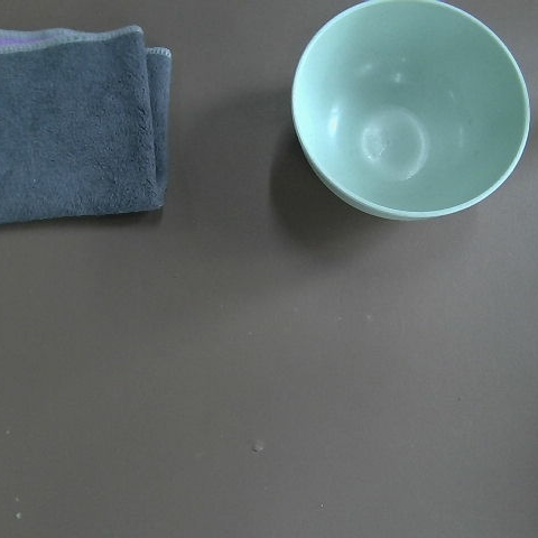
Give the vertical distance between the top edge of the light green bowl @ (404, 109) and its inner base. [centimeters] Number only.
5.0

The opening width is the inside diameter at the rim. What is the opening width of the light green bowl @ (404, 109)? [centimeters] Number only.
12.6

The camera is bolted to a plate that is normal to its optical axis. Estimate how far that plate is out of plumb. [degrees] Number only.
80

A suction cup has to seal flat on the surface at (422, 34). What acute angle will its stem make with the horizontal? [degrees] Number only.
28

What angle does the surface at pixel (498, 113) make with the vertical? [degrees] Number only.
25

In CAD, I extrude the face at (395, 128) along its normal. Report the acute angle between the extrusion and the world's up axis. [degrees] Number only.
5

